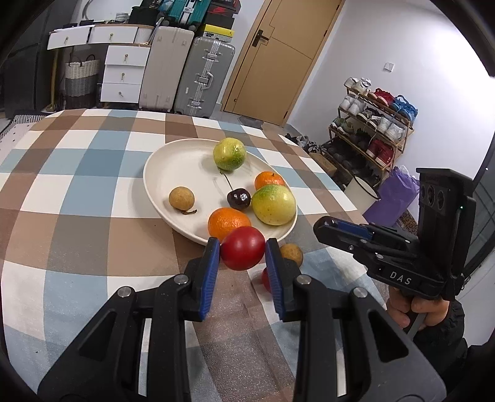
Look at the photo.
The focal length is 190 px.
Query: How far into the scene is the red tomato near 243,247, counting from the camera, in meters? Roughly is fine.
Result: I'd estimate 0.12 m.
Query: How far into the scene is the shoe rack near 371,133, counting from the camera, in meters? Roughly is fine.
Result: I'd estimate 1.42 m.
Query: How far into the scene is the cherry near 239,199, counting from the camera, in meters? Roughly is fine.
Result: I'd estimate 0.25 m.
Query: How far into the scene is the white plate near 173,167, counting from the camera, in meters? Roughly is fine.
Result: I'd estimate 0.27 m.
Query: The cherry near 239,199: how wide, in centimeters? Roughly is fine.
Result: 3 cm
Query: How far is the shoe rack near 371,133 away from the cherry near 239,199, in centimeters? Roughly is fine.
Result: The distance is about 178 cm.
